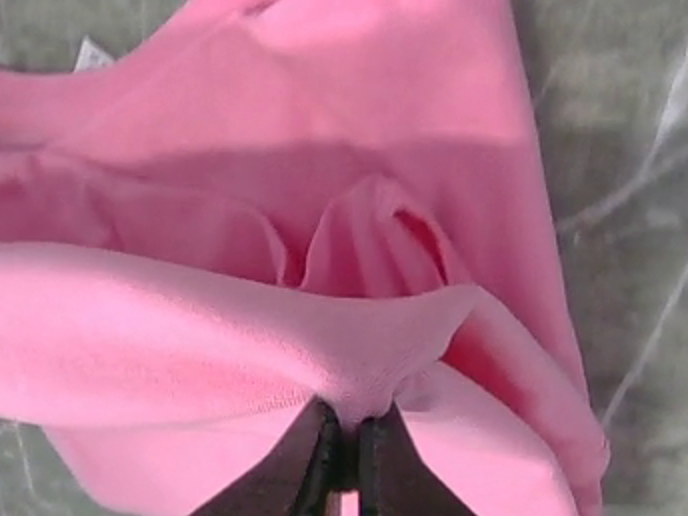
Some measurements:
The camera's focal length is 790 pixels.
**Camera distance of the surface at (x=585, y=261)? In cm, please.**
Around 22.8cm.

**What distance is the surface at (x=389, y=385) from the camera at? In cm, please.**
Around 13.5cm.

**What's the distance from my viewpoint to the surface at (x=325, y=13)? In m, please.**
Around 0.212m.

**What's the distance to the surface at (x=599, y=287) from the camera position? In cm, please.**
Around 23.0cm.

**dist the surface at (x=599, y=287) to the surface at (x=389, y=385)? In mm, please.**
Around 118mm.

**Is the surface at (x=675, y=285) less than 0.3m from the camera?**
Yep.

